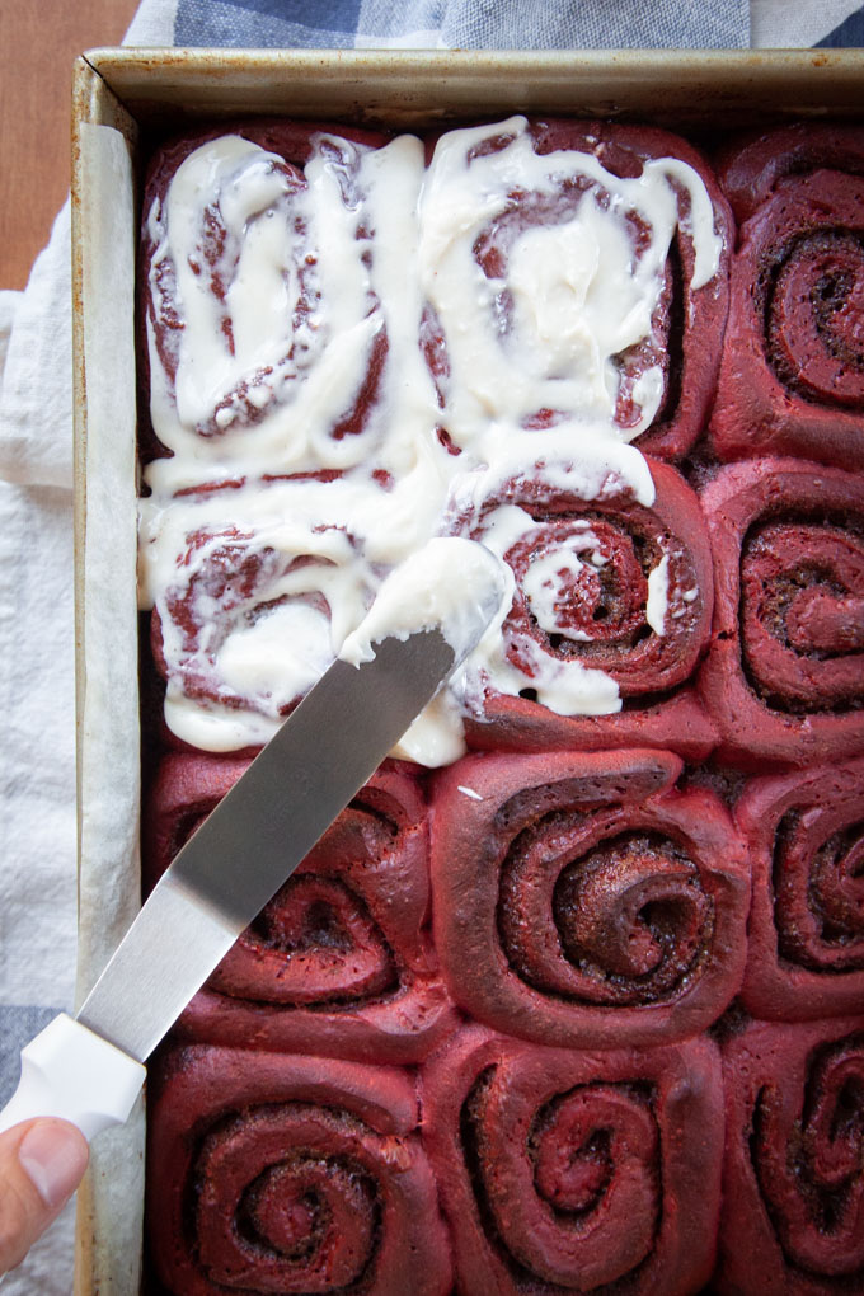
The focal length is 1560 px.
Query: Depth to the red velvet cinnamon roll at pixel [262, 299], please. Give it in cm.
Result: 38.4 cm
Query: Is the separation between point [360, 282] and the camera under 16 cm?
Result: no
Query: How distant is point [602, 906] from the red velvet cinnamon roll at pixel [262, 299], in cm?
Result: 17.0 cm
